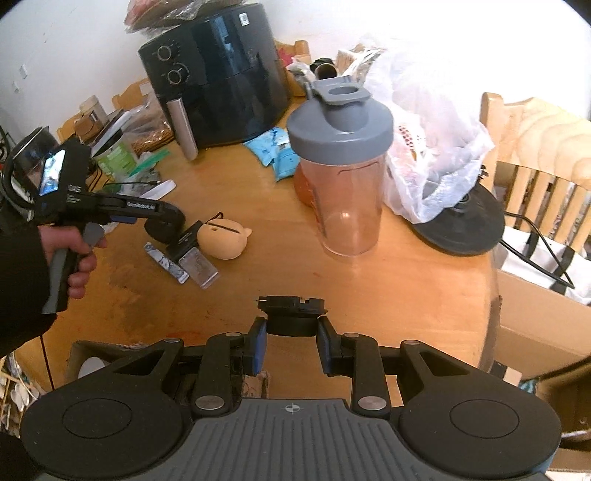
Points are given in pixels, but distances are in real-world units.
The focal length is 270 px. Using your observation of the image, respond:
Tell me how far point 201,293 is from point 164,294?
0.203 ft

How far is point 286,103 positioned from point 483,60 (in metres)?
0.499

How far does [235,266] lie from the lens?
0.360 meters

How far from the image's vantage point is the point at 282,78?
0.543m

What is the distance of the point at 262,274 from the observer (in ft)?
1.130

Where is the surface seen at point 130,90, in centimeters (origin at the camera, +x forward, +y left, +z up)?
(79.8, 62.7, 64.9)

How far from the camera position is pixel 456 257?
301 millimetres

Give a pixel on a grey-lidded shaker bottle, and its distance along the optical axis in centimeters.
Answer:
(340, 177), 22.1 centimeters

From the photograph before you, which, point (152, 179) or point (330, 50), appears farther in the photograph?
point (330, 50)

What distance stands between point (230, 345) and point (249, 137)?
20.68 inches

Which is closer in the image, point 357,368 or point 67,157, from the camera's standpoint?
point 357,368

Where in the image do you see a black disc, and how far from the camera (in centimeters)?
(465, 221), 30.5 centimeters

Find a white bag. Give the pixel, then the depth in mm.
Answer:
(424, 147), 383 mm

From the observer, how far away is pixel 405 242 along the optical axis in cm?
32.9

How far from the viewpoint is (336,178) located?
0.222 m

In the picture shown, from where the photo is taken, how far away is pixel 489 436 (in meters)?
0.038

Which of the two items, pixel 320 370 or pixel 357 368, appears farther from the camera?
pixel 320 370

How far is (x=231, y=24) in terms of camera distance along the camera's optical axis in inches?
13.98

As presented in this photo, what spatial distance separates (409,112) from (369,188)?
0.233 meters

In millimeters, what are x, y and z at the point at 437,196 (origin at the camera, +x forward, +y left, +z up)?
(272, -161, 68)
